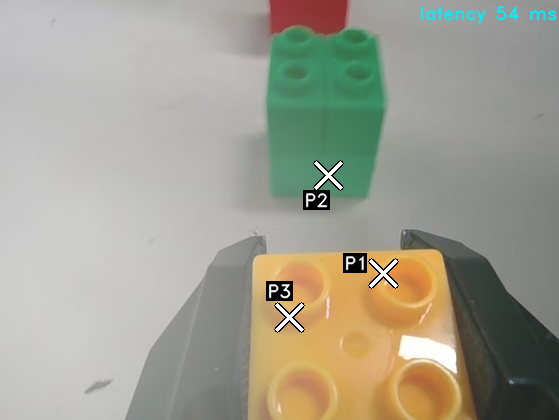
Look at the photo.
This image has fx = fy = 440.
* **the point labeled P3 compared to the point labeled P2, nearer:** The point labeled P3.
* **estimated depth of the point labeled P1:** 73 millimetres.
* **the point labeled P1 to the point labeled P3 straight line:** 18 millimetres.
